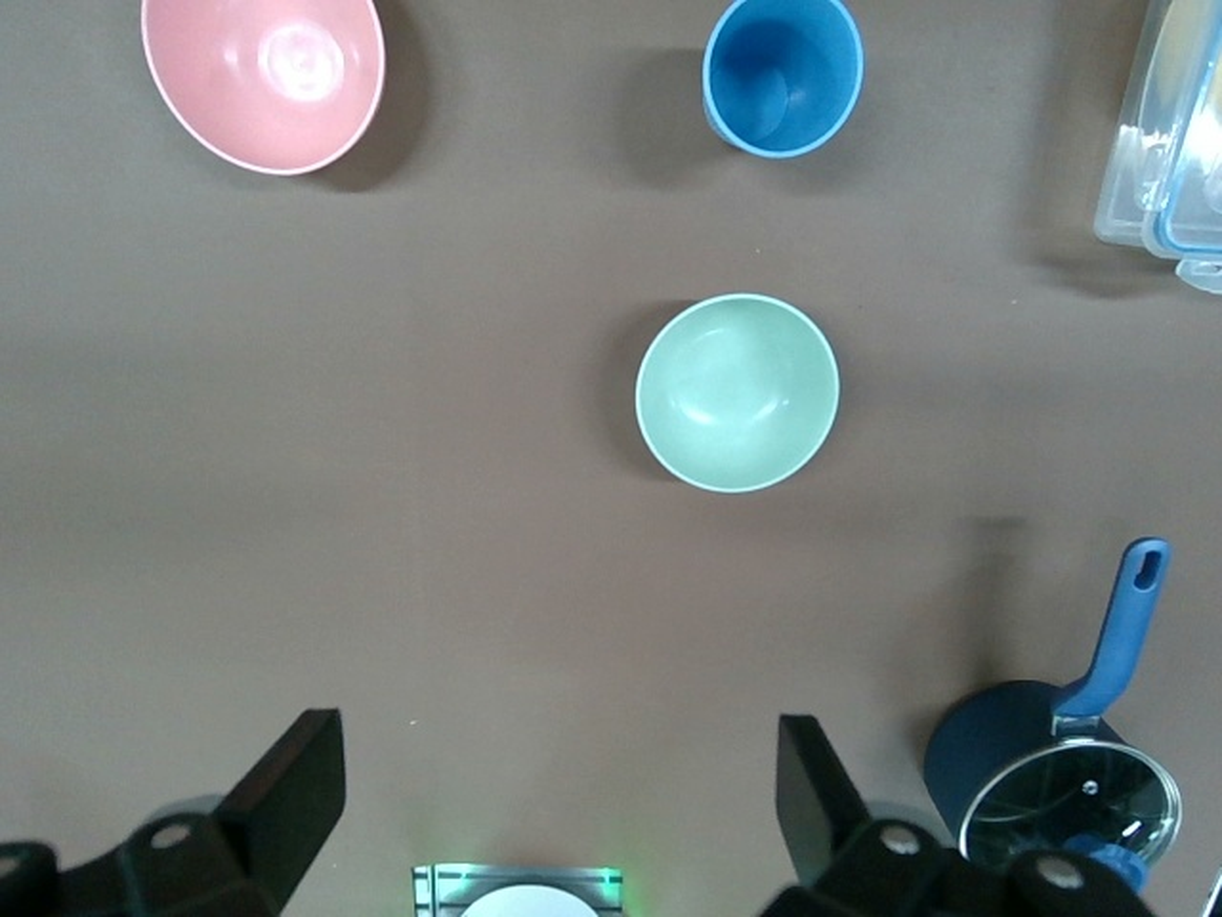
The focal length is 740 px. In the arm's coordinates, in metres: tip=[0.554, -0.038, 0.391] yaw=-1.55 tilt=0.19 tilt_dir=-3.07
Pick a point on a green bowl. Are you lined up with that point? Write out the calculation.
Green bowl: at (736, 381)
Going straight down, the gripper lands at: (589, 382)
Error right in the image ≈ 0.106 m
Error up in the image ≈ 0.002 m
Image right, in the arm's axes = (cos(yaw), sin(yaw)) = (cos(-1.55), sin(-1.55)) = (0.021, -1.000)
Image up, in the arm's axes = (-sin(yaw), cos(yaw)) = (1.000, 0.021)
Move = error right × image right + error up × image up = 0.106 × (0.021, -1.000) + 0.002 × (1.000, 0.021) = (0.004, -0.106) m
Goal = tip + move = (0.554, -0.038) + (0.004, -0.106) = (0.558, -0.144) m
Length of the move = √(0.004² + (-0.106)²) = 0.106 m
Lined up (within 0.02 m)? 0.106 ≥ 0.02, so no
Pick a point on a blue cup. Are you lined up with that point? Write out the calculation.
Blue cup: at (783, 58)
Going straight down, the gripper lands at: (589, 382)
Error right in the image ≈ 0.124 m
Error up in the image ≈ 0.209 m
Image right, in the arm's axes = (cos(yaw), sin(yaw)) = (cos(-1.55), sin(-1.55)) = (0.021, -1.000)
Image up, in the arm's axes = (-sin(yaw), cos(yaw)) = (1.000, 0.021)
Move = error right × image right + error up × image up = 0.124 × (0.021, -1.000) + 0.209 × (1.000, 0.021) = (0.212, -0.120) m
Goal = tip + move = (0.554, -0.038) + (0.212, -0.120) = (0.766, -0.158) m
Length of the move = √(0.212² + (-0.120)²) = 0.244 m
Lined up (within 0.02 m)? 0.244 ≥ 0.02, so no
